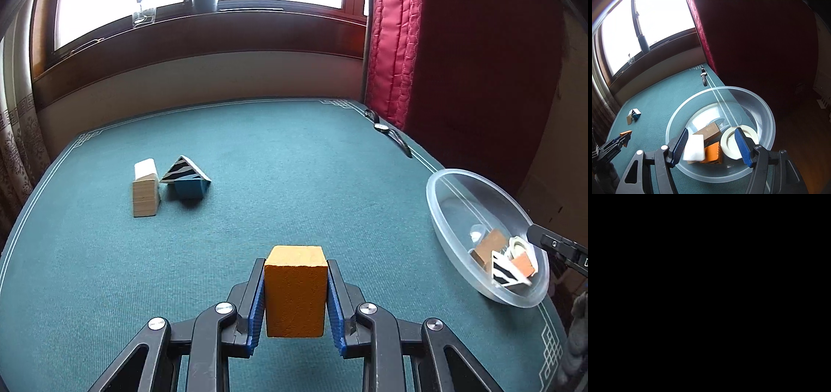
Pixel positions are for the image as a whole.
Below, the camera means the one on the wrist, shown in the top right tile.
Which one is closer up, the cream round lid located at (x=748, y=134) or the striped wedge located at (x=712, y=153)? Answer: The striped wedge.
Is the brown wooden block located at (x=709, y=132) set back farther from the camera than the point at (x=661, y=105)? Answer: No.
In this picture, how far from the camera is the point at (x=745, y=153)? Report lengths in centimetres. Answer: 7.2 cm.
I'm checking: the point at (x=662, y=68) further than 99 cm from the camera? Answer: No.
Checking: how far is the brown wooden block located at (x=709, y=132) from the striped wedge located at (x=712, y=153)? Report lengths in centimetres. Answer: 4.8 cm.
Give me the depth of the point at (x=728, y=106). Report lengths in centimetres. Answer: 23.6 cm.
